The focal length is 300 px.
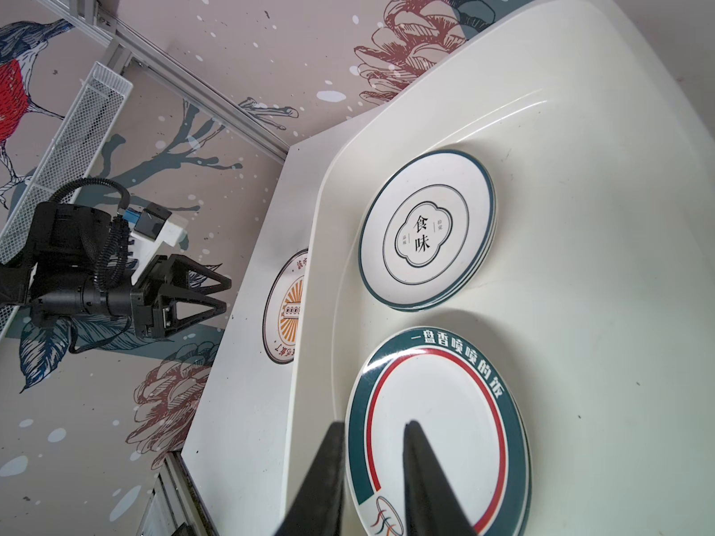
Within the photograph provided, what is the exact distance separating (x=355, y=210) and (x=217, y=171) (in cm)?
48.0

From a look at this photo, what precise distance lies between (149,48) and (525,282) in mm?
784

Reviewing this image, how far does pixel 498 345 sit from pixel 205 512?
0.558 metres

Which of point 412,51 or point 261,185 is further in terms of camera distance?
point 261,185

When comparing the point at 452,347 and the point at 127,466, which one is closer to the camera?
the point at 452,347

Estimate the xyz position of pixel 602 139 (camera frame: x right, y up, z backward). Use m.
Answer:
(0.214, 0.105, -0.249)

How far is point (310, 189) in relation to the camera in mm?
626

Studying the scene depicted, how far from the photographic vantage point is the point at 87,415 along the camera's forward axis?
0.620 metres

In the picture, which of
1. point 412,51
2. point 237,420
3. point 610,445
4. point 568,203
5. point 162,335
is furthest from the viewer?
point 237,420

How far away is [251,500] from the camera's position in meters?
0.447

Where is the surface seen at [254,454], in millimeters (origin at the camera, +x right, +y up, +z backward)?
(-156, -267, -475)

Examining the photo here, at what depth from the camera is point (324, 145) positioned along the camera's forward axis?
2.117 feet

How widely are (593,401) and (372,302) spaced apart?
0.782ft

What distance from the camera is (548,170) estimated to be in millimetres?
276

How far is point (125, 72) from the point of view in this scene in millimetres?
612

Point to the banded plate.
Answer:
[433,431]

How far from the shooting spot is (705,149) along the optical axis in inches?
5.32

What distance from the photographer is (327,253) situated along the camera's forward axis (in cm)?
38.1
